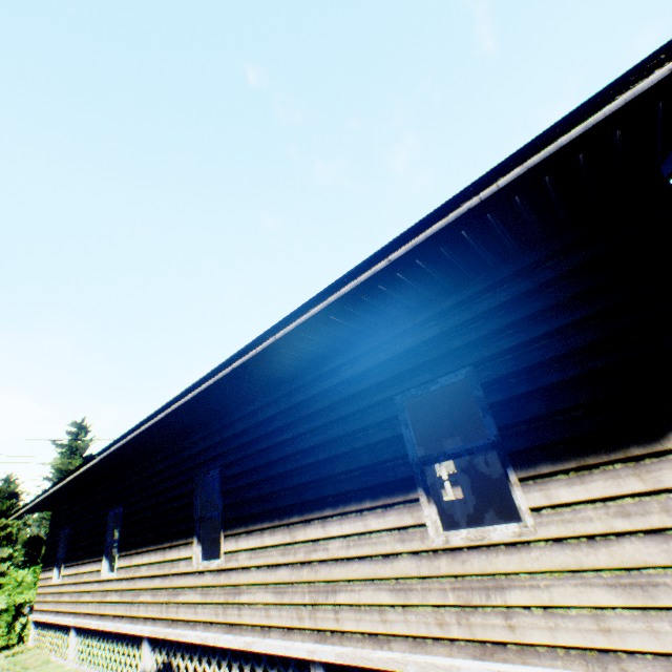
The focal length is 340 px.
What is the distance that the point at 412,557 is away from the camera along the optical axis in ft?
11.7

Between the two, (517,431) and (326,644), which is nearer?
(517,431)

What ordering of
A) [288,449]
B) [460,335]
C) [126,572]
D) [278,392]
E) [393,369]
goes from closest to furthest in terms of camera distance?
[460,335], [393,369], [288,449], [278,392], [126,572]

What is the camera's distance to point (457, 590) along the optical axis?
3.20 meters

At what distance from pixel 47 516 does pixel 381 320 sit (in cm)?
8848

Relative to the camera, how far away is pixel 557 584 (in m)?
2.73

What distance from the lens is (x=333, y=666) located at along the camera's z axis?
3.98 metres

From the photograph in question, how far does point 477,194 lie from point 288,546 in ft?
16.2

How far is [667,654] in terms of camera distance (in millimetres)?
2264

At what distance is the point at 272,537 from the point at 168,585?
345 cm

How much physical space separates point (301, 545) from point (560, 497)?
331 centimetres

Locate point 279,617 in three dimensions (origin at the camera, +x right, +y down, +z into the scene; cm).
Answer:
(-76, 383, 457)

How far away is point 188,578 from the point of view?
6.24 m

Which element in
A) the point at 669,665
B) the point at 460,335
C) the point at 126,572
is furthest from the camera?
the point at 126,572

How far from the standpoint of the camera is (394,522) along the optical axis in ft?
12.4

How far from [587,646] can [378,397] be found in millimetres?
2720

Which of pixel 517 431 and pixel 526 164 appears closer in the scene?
pixel 526 164

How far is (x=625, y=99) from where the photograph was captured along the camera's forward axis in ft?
6.91

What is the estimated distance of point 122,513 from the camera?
29.5 feet

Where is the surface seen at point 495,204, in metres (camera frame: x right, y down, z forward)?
(1.26, -1.05, 2.67)

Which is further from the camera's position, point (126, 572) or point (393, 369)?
point (126, 572)

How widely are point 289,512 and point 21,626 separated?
16.9 metres

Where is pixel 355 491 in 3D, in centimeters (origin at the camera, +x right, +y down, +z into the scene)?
(24, 196, 422)
